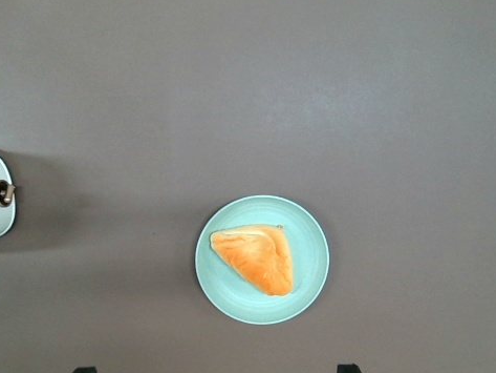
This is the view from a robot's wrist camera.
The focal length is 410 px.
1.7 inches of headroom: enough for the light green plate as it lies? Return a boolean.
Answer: true
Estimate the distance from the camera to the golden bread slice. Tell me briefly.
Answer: The depth is 22.7 inches.
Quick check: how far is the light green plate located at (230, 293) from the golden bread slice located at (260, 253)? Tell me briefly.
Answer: roughly 3.6 inches
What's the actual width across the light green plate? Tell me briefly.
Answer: About 7.8 inches across.
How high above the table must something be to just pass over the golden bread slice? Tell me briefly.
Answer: It reaches 1.8 inches.
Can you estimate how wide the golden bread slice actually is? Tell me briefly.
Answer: I'd say 3.9 inches.
